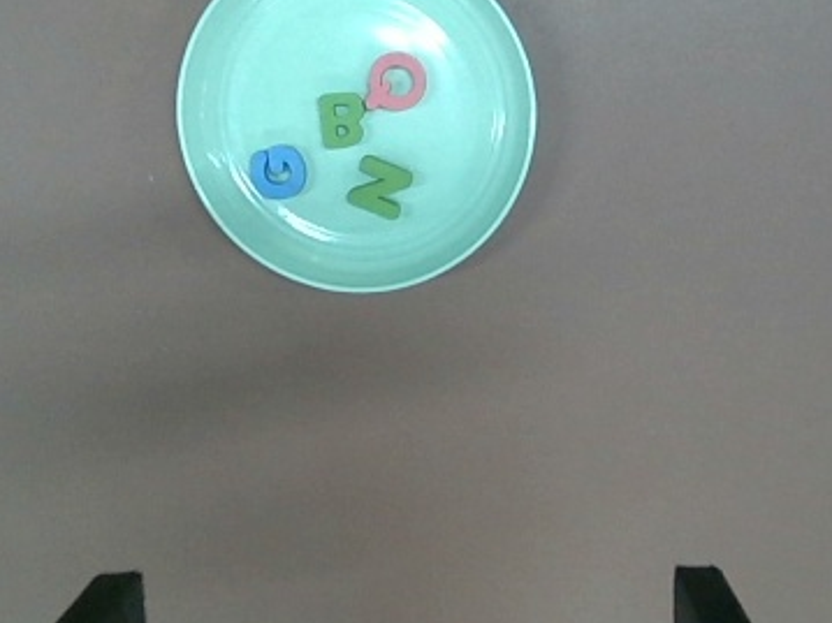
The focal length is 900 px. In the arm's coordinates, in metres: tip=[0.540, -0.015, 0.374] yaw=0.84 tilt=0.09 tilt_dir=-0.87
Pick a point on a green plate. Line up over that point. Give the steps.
Green plate: pixel (478, 10)
Where the gripper would land: (451, 232)
Offset right in the picture ≈ 0.017 m
Offset up in the picture ≈ 0.123 m
Picture right, in the arm's axes = (cos(yaw), sin(yaw)) = (cos(0.84), sin(0.84)) = (0.667, 0.745)
Picture up, in the arm's axes = (-sin(yaw), cos(yaw)) = (-0.745, 0.667)
Move = offset right × picture right + offset up × picture up = 0.017 × (0.667, 0.745) + 0.123 × (-0.745, 0.667) = (-0.080, 0.095) m
New position = tip + move = (0.540, -0.015) + (-0.080, 0.095) = (0.460, 0.080) m
Distance to move = √((-0.080)² + 0.095²) = 0.124 m
Already lined up (within 0.02 m)? 0.124 ≥ 0.02, so no
